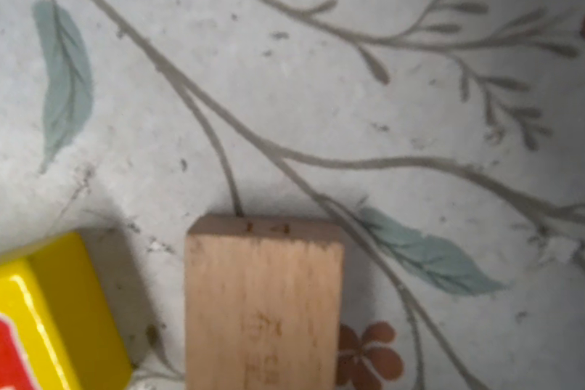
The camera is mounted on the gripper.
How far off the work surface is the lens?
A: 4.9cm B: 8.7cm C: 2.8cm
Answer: B
